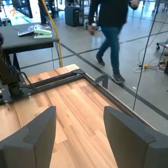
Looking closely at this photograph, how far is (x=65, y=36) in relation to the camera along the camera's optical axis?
4.259m

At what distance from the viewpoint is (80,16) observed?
16.735 ft

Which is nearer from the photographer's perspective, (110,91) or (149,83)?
(110,91)

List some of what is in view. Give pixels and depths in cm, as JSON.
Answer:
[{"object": "person", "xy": [111, 28], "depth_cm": 188.0}]

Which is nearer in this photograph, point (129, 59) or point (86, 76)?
point (86, 76)

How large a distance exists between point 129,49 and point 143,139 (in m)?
3.554

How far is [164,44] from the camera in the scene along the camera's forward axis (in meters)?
3.195

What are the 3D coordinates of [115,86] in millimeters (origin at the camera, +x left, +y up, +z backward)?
(-450, -38, -2261)

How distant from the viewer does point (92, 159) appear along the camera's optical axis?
0.464 meters

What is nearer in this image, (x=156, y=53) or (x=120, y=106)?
(x=120, y=106)

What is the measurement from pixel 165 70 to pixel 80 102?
2.239m

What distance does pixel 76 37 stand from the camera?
164.81 inches

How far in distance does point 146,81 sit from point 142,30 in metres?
2.657

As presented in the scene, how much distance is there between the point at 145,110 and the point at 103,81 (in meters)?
1.270

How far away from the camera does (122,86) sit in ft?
7.418

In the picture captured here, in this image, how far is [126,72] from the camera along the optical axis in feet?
8.459

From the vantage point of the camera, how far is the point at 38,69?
8.733ft

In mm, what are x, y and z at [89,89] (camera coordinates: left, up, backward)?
(-27, -27, -762)
